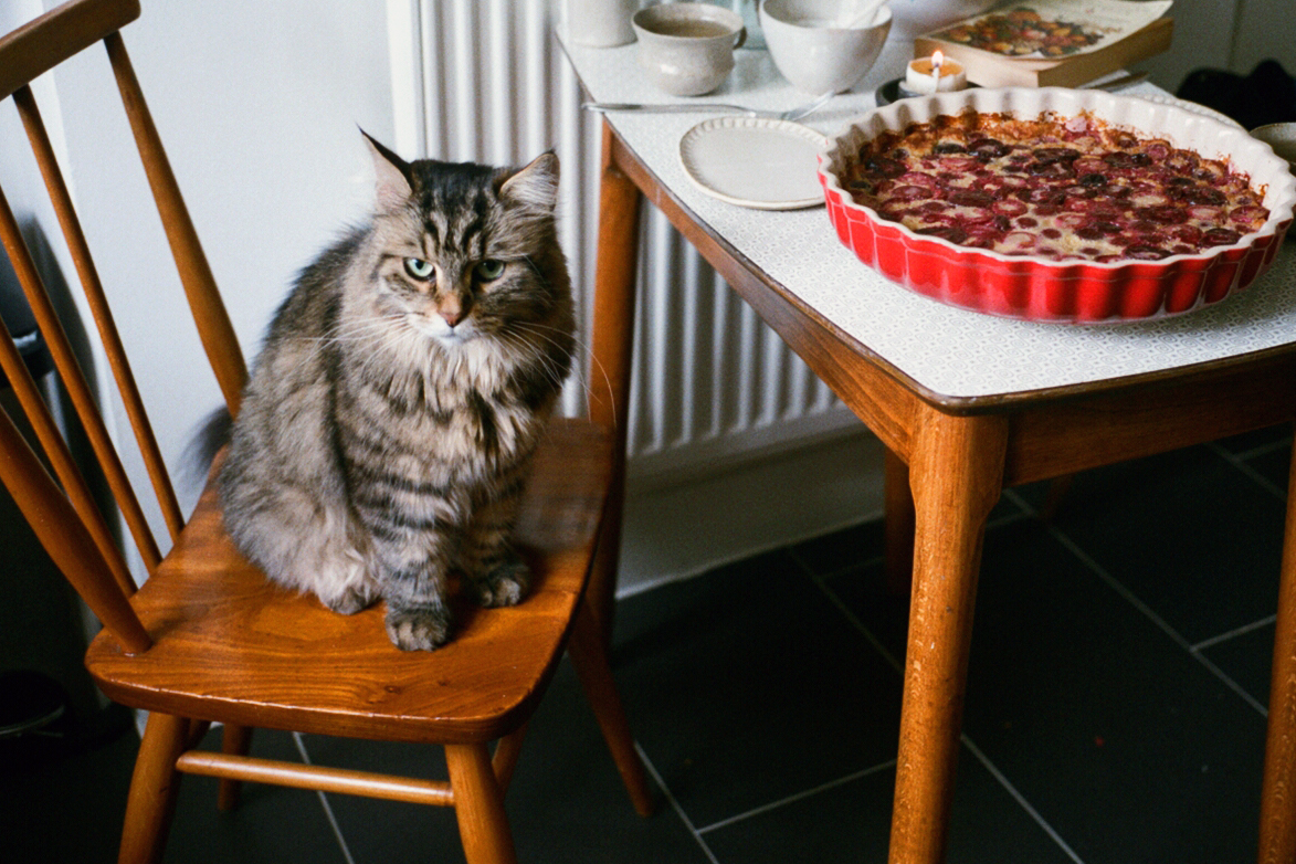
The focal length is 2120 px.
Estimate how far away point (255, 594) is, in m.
1.636
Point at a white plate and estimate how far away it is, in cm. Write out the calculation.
Pixel: (755, 161)
Endpoints: (681, 149), (818, 171)
Size in the image = √((818 − 681)² + (171 − 149)²) = 139 px
True size ≈ 11.0 cm
Depth = focal length × true size ÷ size in the image = 2120 × 11.0 ÷ 139 = 167.8 cm
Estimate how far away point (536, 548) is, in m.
1.703
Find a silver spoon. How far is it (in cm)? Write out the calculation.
Pixel: (714, 108)
Endpoints: (582, 106), (828, 102)
Size in the image = √((828 − 582)² + (106 − 102)²) = 246 px
True size ≈ 20.6 cm
Depth = focal length × true size ÷ size in the image = 2120 × 20.6 ÷ 246 = 177.5 cm
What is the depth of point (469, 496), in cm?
162.1
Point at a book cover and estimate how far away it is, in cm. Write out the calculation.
Pixel: (1052, 40)
Endpoints: (915, 50), (1171, 27)
Size in the image = √((1171 − 915)² + (50 − 27)²) = 257 px
True size ≈ 22.7 cm
Depth = focal length × true size ÷ size in the image = 2120 × 22.7 ÷ 257 = 187.3 cm
